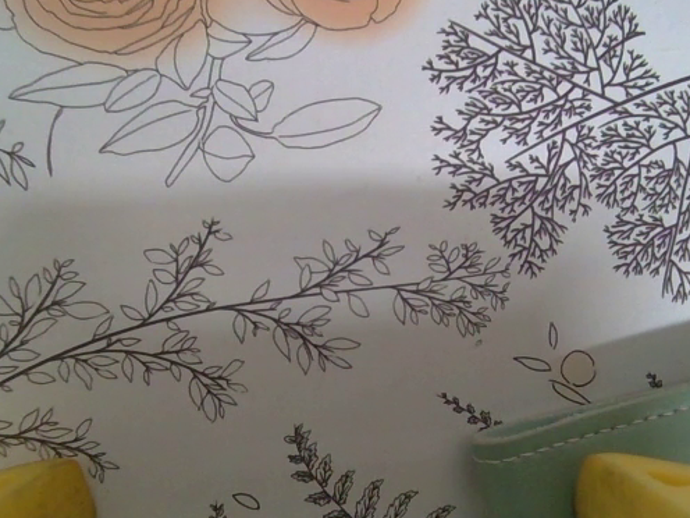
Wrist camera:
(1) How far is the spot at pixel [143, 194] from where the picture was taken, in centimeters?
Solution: 10 cm
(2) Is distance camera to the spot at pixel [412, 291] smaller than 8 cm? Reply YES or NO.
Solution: NO
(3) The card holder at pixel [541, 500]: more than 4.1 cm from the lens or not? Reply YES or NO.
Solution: YES
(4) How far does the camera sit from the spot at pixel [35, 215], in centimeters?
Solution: 9 cm
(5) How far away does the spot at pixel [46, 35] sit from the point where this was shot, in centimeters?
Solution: 9 cm
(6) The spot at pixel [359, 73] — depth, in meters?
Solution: 0.10 m
